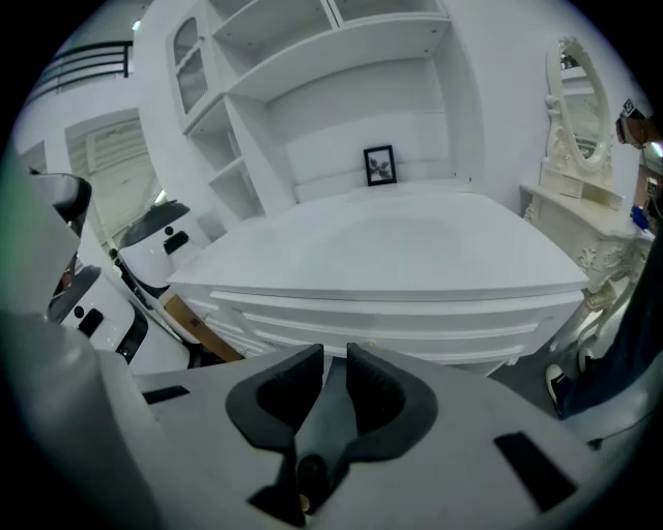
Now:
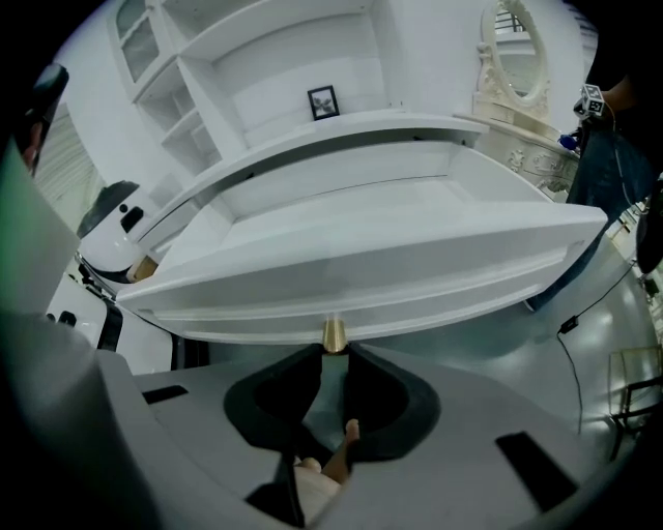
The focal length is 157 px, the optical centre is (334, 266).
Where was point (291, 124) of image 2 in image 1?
[344, 186]
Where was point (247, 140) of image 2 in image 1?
[297, 194]
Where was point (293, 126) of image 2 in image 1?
[344, 190]
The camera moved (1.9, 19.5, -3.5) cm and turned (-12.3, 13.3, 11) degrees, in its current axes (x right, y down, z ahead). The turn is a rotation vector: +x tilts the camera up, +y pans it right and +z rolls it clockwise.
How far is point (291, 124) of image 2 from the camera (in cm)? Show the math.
Match in image 1: (344, 186)
Lens distortion: too large to triangulate
Depth ≈ 57.6 cm
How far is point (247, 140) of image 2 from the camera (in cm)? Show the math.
Match in image 1: (297, 194)
Lens distortion: too large to triangulate
Depth ≈ 60.8 cm
